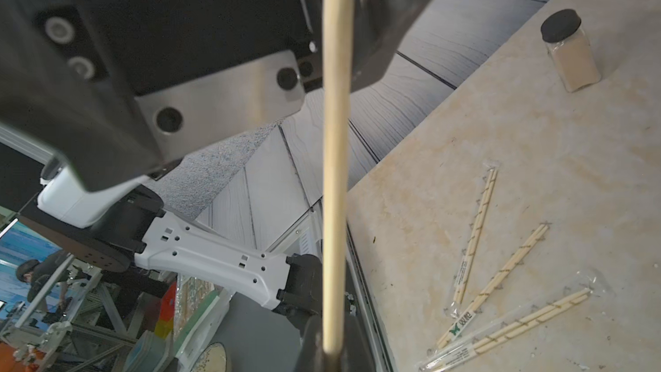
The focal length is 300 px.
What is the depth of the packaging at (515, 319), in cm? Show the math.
Real size ≈ 22.9 cm
Edge pixels: (417, 367), (603, 278)
Apparent size = √((603 - 417)² + (367 - 278)²) = 206 px
Depth = focal length × real size / apparent size = 300 × 22.9 / 206 = 33.3 cm
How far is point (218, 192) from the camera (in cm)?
70.2
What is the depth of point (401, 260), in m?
0.48
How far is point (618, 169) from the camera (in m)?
0.35
